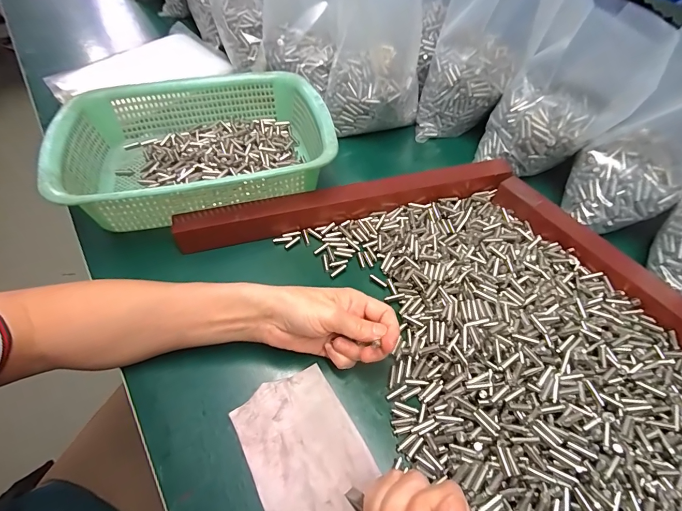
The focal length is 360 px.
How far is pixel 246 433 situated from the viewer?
291mm

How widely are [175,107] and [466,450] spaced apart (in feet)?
1.710

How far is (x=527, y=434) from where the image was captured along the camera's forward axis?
0.272 m

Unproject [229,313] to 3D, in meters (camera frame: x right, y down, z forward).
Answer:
(-0.094, 0.049, 0.301)

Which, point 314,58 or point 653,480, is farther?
point 314,58

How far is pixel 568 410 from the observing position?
0.283 meters

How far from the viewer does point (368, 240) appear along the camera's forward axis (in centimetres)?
41.4

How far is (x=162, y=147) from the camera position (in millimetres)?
485

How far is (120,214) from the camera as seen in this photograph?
1.190 ft

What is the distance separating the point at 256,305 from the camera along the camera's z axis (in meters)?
0.298

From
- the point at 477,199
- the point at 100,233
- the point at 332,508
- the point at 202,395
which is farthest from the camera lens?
the point at 477,199

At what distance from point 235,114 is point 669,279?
556 mm

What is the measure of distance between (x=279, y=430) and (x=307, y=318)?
0.095m

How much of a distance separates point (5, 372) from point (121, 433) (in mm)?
309

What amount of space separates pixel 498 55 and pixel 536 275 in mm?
315

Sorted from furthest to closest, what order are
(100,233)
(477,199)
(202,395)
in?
1. (477,199)
2. (100,233)
3. (202,395)

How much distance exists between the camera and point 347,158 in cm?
54.2

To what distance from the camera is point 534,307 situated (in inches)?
13.13

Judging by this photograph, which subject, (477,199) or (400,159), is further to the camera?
(400,159)

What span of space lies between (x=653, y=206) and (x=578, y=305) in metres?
0.145

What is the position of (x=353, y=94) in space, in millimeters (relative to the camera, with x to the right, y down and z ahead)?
(16, -217, 484)

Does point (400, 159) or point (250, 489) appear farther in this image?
point (400, 159)

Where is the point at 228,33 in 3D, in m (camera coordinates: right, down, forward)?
(-0.184, -0.362, 0.587)
